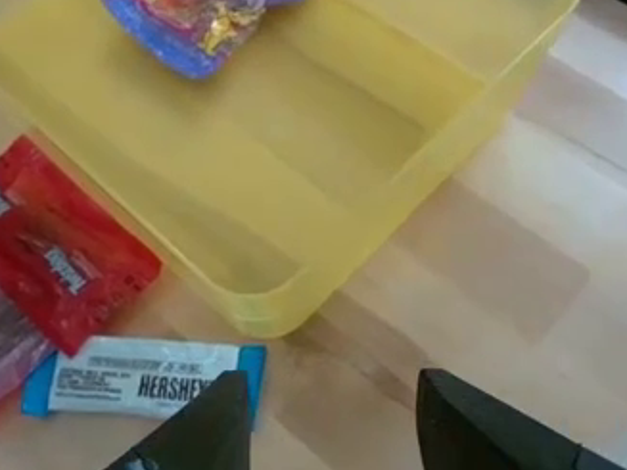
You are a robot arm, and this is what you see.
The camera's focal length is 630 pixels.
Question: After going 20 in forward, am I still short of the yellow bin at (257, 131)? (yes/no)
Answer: No.

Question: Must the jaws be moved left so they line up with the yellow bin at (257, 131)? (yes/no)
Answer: Yes.

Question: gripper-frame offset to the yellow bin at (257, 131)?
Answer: 1.1 in left, then 1.0 in up, then 8.1 in forward.

